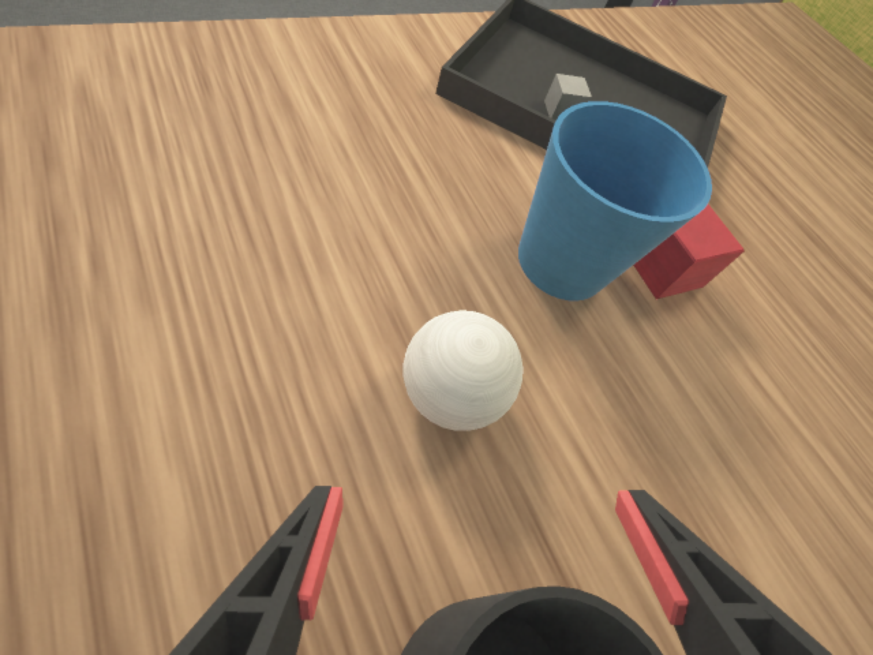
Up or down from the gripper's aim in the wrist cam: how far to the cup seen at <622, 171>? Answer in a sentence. Seen from the wrist camera, the cup seen at <622, 171> sits off the gripper axis vertically, at 59 mm up.
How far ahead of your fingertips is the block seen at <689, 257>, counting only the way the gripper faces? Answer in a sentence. The forward offset of the block seen at <689, 257> from the gripper's fingertips along the gripper's pointing direction is 201 mm.
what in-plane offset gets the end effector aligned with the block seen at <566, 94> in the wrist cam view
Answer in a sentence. To point right at the block seen at <566, 94>, I need to shift 88 mm right and 110 mm up.
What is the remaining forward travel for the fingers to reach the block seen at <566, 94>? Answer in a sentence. The block seen at <566, 94> lies ahead of the gripper tips, along the gripper axis, by 326 mm.
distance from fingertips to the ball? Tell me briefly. Straight-line range from the fingertips to the ball: 101 mm.
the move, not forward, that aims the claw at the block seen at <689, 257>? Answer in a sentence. Before approaching the block seen at <689, 257>, the arm must first move 139 mm right and 12 mm up.
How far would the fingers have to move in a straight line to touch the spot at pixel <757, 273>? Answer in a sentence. Measured from the fingertips, the spot at pixel <757, 273> is 343 mm away.
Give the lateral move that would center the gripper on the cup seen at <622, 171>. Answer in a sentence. The side-to-side move that centers the gripper on the cup seen at <622, 171> is 101 mm right.
